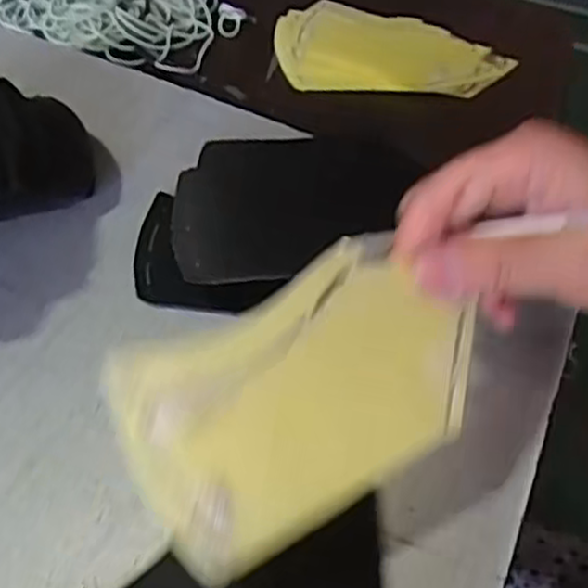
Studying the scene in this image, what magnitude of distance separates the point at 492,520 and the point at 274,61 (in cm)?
35.6

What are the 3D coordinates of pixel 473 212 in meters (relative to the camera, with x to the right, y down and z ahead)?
(0.066, -0.030, 0.273)

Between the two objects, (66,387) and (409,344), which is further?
(66,387)

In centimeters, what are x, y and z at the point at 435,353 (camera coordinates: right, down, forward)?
(5.1, 2.1, 27.0)

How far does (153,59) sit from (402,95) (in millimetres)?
170

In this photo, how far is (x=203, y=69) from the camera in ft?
1.63

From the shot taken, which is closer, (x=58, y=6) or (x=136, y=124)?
(x=136, y=124)

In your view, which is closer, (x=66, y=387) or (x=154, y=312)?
(x=66, y=387)

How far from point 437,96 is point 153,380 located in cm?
33.5

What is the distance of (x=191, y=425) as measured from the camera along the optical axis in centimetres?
24.1

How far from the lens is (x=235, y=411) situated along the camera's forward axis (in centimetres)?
24.5

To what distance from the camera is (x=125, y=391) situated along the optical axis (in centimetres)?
23.7

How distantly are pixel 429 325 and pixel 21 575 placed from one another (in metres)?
0.17

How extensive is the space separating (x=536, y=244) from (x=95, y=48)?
356 mm

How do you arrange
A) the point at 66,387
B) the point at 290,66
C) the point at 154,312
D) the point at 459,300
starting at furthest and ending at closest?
the point at 290,66
the point at 154,312
the point at 66,387
the point at 459,300

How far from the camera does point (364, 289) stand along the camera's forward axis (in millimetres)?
264

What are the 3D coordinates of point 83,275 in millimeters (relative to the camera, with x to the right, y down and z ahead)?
(-100, -9, 352)

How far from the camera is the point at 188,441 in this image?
0.789 ft

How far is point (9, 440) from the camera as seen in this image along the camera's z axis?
0.29 meters

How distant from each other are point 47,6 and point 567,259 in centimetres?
42.9

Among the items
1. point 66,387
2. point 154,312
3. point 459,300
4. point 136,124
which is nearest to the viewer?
point 459,300

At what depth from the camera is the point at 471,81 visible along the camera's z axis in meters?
0.50

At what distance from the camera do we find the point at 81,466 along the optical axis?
0.28 metres
